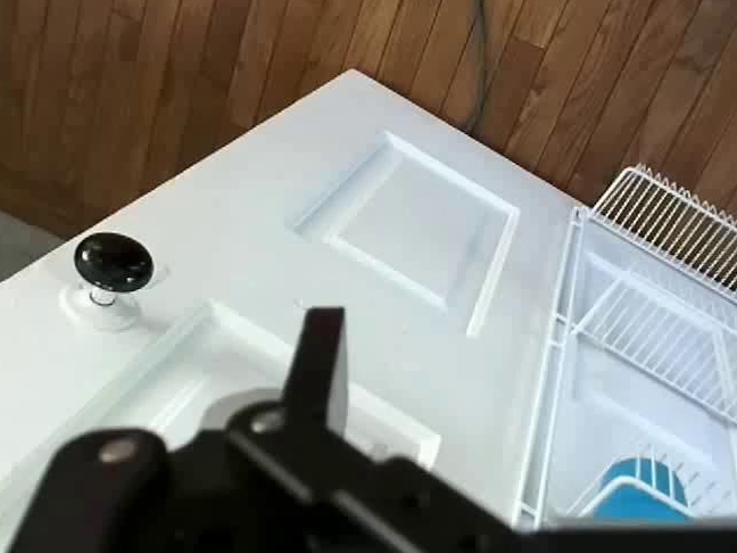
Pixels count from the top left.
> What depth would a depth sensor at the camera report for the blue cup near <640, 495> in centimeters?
53 cm
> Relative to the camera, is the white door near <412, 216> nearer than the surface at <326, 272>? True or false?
False
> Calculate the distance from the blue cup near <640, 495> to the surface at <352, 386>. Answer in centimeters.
24 cm
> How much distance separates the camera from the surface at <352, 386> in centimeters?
68 cm
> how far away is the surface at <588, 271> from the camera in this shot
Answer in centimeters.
105 cm
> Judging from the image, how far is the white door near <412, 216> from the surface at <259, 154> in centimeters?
19 cm
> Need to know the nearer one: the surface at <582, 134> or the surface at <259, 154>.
The surface at <259, 154>
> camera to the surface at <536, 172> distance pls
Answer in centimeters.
131 cm
